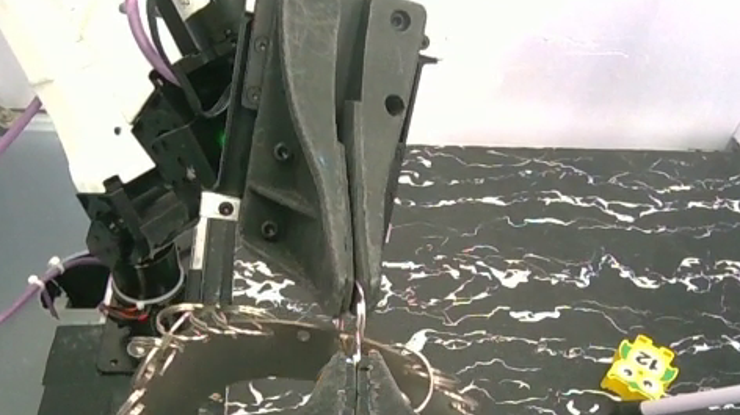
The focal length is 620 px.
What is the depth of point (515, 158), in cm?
80.0
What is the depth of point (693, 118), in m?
0.877
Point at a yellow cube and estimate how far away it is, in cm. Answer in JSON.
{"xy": [642, 368], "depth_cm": 56.3}
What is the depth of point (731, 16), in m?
0.766
